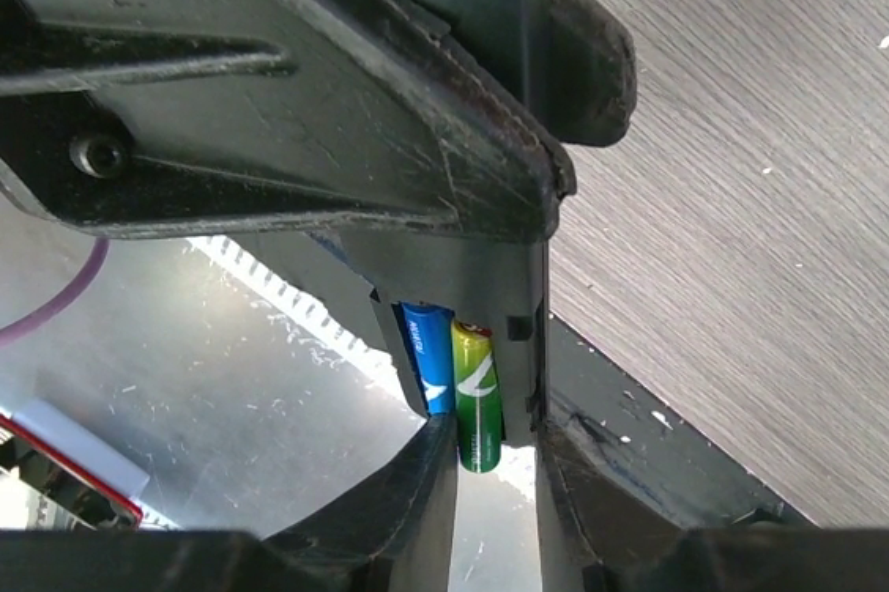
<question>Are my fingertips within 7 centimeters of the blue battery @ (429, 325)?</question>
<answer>Yes</answer>
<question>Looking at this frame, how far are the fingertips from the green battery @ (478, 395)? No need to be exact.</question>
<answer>I'd put it at 0.02 meters.</answer>
